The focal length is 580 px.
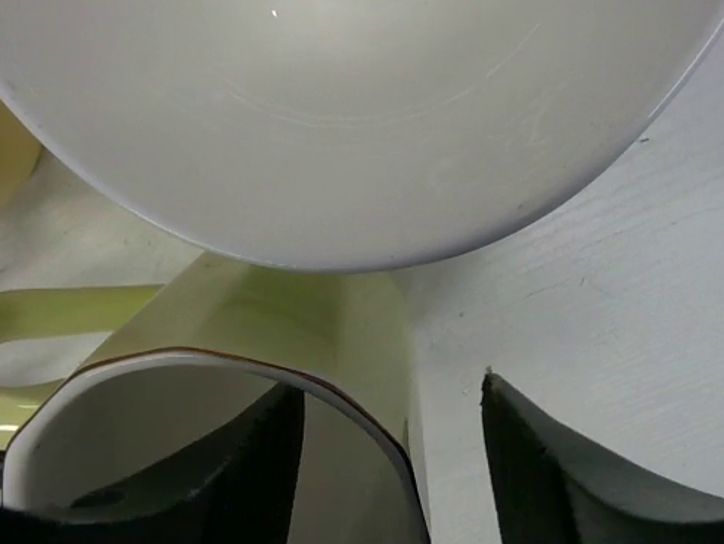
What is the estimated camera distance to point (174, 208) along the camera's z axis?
96mm

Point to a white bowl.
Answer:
[331,93]

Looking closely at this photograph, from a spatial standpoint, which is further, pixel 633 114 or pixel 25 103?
pixel 25 103

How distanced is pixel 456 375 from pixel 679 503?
15.4 cm

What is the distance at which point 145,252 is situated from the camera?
211mm

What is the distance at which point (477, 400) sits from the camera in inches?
8.82

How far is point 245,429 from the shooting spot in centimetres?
10.8

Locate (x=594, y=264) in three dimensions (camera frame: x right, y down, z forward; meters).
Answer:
(0.082, -0.003, 0.200)

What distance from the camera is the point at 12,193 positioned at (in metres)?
0.19

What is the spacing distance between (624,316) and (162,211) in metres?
0.17

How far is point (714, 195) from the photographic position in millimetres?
189

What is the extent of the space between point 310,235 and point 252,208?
11 mm

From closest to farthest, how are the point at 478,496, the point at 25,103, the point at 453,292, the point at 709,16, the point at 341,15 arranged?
the point at 709,16, the point at 25,103, the point at 341,15, the point at 453,292, the point at 478,496

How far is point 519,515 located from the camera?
0.11 metres

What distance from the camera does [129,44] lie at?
0.10 meters

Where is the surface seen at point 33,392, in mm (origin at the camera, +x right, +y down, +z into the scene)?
(-68, 25, 123)

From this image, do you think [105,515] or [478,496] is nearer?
[105,515]
